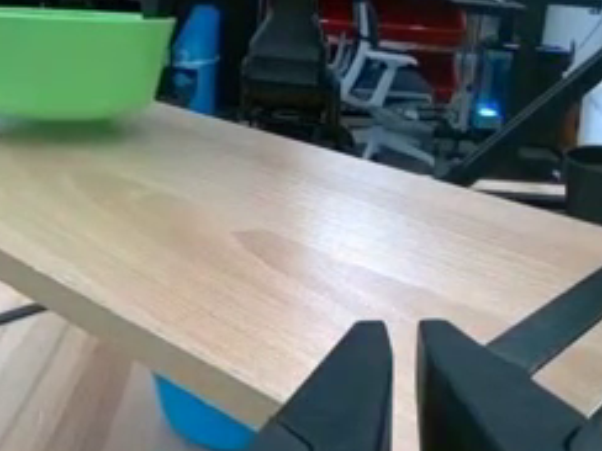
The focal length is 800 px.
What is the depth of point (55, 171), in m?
0.338
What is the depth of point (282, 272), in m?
0.256
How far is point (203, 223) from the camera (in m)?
0.293
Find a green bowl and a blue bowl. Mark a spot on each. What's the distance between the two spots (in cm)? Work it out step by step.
Green bowl: at (40, 65), depth ≈ 36.5 cm
Blue bowl: at (210, 434), depth ≈ 43.4 cm
Offset across the image ≈ 19.9 cm
Depth offset = 43.4 − 36.5 = 6.9 cm
Straight-line distance = √(offset across the image² + depth offset²) = √(19.9² + 6.9²) = 21.1 cm
